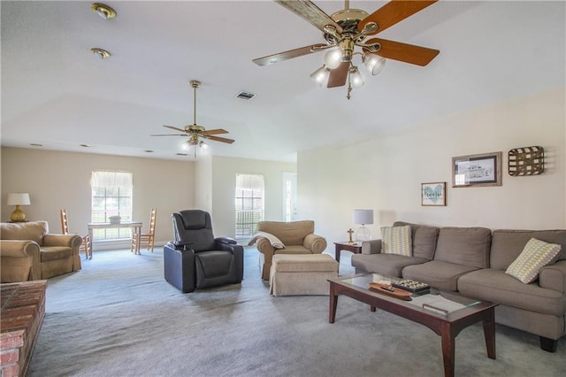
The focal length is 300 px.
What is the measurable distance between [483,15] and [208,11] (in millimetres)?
2408

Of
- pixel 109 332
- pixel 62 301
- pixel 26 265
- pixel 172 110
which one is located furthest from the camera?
pixel 172 110

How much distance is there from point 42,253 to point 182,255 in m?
2.46

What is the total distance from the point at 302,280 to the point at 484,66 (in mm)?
3199

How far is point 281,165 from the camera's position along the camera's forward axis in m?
8.50

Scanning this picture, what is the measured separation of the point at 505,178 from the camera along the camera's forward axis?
141 inches

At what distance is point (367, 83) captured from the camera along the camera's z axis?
4008 millimetres

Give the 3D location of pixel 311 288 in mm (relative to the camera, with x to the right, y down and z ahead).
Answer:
(362, 1264, 3729)

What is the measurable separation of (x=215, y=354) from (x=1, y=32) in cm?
343

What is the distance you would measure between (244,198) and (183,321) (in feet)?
16.5

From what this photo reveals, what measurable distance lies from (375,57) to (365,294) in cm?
193

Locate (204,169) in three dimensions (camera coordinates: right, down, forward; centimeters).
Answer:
(-207, -50, 783)

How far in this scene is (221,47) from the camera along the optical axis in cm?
305

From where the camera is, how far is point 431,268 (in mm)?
3350

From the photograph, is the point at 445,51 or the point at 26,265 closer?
the point at 445,51

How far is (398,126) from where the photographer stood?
4.75m

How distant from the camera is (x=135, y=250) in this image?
6.73 m

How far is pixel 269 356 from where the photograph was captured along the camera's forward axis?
91.7 inches

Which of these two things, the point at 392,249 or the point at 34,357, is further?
the point at 392,249

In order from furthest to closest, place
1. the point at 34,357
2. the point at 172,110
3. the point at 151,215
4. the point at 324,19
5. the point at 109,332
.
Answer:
the point at 151,215
the point at 172,110
the point at 109,332
the point at 34,357
the point at 324,19

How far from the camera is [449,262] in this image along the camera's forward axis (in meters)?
3.66

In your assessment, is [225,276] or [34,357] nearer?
[34,357]

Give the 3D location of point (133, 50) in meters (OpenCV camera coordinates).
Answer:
(-1.57, -1.46, 3.12)
